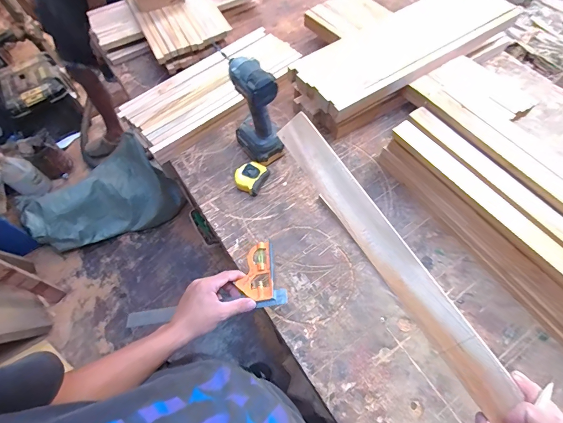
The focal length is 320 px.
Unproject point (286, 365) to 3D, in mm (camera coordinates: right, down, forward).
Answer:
(17, 541, 1126)

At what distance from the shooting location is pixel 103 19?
1035 millimetres

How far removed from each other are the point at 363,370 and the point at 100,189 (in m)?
1.573

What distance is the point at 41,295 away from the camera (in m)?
1.527

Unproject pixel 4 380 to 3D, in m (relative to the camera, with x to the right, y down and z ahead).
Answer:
(-0.248, 0.151, 0.287)

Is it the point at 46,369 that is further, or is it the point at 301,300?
the point at 301,300

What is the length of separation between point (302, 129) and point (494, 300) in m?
0.548

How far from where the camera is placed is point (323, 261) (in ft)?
2.211

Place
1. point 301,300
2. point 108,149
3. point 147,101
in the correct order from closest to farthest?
1. point 301,300
2. point 147,101
3. point 108,149

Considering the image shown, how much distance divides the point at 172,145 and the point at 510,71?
991 mm

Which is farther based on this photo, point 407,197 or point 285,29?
point 285,29

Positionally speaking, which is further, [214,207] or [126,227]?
[126,227]

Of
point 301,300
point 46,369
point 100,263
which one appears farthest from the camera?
point 100,263

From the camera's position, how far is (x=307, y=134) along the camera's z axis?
377mm

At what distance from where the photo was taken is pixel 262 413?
380mm

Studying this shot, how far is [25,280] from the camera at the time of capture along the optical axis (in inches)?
55.64

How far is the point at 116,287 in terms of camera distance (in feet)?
5.217

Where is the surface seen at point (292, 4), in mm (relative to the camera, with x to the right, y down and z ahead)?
(41, -742, 1152)

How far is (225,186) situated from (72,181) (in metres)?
1.567

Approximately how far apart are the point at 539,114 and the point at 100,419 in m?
1.114

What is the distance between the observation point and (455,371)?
1.040 ft

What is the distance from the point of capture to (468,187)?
661 millimetres

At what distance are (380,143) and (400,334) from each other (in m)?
0.458
